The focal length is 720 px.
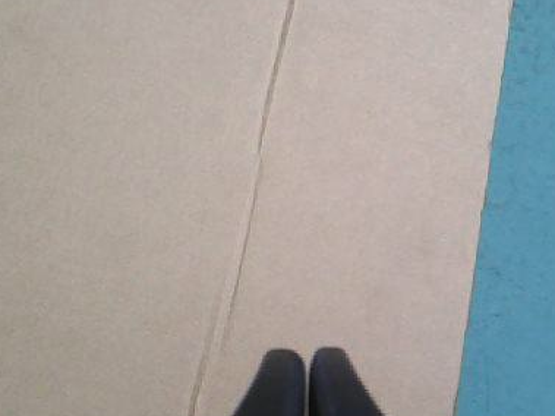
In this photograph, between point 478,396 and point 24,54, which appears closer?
point 478,396

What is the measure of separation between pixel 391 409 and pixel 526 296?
2.88 inches

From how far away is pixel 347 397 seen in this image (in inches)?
3.92

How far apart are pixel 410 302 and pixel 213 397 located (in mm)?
88

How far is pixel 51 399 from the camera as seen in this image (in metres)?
0.28

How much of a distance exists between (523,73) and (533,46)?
15 mm

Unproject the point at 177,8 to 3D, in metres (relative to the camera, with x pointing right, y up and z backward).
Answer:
(-0.047, 0.095, -0.346)

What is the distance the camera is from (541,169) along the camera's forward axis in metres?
0.31

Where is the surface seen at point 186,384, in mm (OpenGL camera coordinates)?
(-36, -70, -286)

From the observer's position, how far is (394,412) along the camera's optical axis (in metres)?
0.28

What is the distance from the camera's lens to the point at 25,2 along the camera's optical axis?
346mm

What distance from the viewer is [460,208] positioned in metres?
0.31

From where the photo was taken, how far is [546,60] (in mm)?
330

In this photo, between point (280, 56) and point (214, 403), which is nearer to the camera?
point (214, 403)

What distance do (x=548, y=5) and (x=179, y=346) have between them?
0.754 ft

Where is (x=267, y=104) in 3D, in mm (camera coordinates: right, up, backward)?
(-5, 47, -328)

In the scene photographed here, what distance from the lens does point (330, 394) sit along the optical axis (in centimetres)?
10.0

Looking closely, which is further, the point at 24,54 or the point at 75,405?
the point at 24,54

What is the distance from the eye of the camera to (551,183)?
12.30 inches

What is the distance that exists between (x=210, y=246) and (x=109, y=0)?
133 millimetres
